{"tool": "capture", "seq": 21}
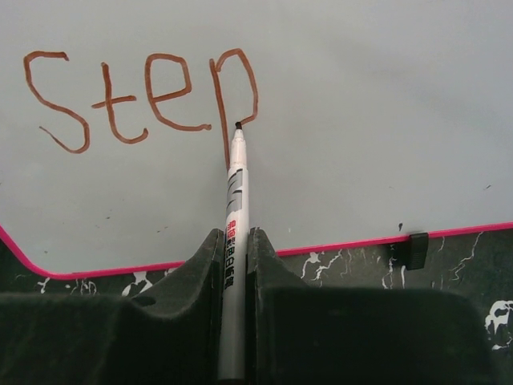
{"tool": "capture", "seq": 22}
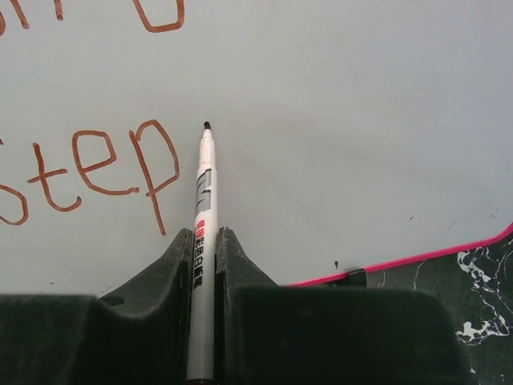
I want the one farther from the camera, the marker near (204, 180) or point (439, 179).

Point (439, 179)

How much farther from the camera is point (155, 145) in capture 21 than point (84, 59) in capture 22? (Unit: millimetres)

35 mm

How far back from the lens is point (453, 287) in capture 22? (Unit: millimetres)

302 mm

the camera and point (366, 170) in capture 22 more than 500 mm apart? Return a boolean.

False

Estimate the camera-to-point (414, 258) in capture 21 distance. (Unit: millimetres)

255 mm

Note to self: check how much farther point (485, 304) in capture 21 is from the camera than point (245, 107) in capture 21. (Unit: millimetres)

92 mm

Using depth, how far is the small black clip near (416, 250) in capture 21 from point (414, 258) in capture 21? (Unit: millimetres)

7 mm

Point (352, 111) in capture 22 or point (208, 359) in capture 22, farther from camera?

Point (352, 111) in capture 22

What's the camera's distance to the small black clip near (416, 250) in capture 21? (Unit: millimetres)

252 mm

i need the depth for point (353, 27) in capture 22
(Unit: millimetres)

177 mm

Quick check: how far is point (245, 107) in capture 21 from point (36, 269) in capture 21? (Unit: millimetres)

200 mm

